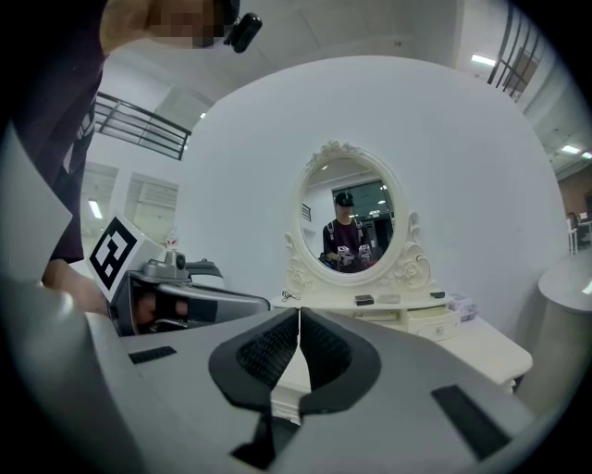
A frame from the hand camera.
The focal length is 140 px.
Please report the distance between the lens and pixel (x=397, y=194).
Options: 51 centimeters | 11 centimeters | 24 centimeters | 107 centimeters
51 centimeters
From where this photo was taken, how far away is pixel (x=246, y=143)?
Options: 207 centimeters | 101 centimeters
101 centimeters
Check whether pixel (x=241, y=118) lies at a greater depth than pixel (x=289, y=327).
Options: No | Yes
Yes
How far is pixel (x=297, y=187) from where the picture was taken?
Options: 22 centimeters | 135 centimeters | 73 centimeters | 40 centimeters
73 centimeters
